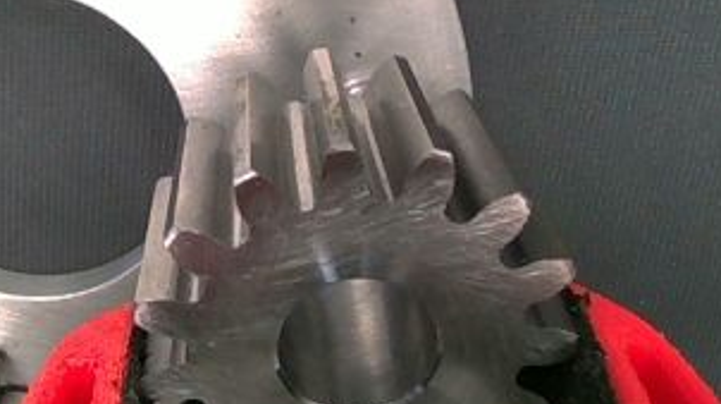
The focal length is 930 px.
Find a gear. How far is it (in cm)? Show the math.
Pixel: (316, 259)
Edges: (168, 398), (512, 187)
Span in pixels = √((512 - 168)² + (398 - 187)²) = 404 px
Actual span ≈ 3.7 cm
Distance from the camera = focal length × actual span / span in pixels = 930 × 3.7 / 404 = 8.5 cm
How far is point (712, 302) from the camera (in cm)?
15.9
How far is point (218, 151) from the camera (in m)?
0.094
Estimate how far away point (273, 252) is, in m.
0.081
